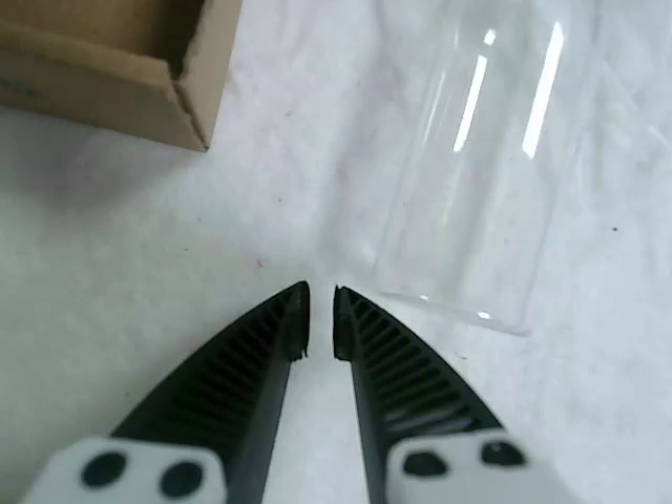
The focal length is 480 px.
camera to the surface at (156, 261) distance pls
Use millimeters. 151 millimeters
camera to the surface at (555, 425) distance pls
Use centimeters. 17.2 centimeters
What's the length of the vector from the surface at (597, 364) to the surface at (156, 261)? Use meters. 0.160 meters
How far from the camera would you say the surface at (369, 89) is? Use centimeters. 16.9 centimeters
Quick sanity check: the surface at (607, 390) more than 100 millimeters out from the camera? yes
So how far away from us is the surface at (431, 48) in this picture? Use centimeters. 17.0 centimeters
